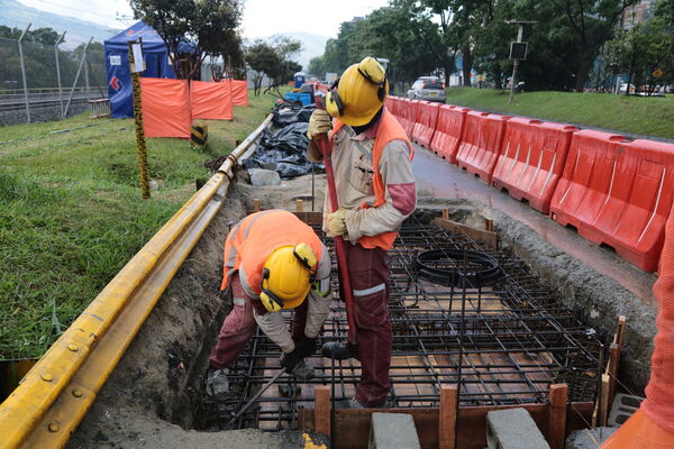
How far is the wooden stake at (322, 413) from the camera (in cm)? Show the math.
Edge pixels: (322, 385), (321, 434)
True span ≈ 26.3 cm
Apparent span = √((322 - 321)² + (434 - 385)²) = 49 px
Focal length ≈ 540 px
Depth = focal length × true span / apparent span = 540 × 26.3 / 49 = 289.8 cm
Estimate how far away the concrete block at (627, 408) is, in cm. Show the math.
Edge pixels: (625, 393), (617, 427)
True span ≈ 21.6 cm
Apparent span = √((625 - 617)² + (427 - 393)²) = 35 px
Depth = focal length × true span / apparent span = 540 × 21.6 / 35 = 333.3 cm
